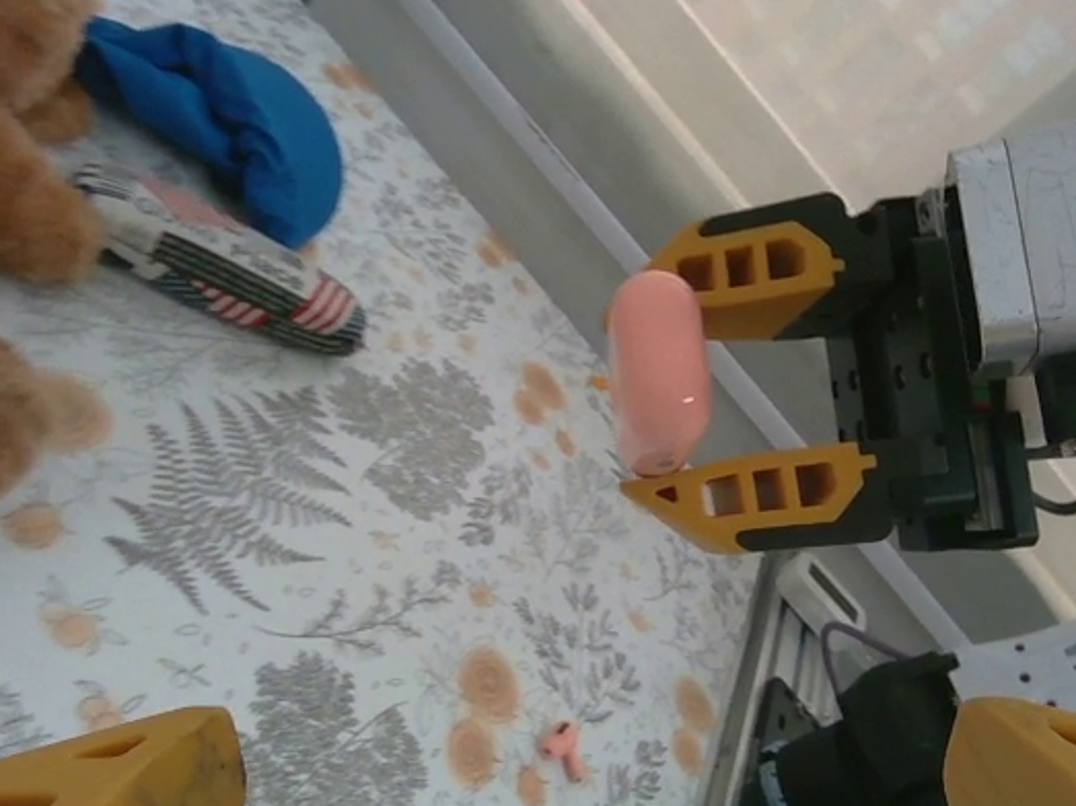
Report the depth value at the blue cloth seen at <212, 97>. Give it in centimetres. Maybe 46.9cm.
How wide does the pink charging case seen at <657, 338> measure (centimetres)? I'd estimate 2.3cm.
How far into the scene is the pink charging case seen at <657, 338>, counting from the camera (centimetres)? It's about 18.8cm away.
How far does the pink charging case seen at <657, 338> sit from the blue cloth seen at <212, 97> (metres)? About 0.406m, straight-line.
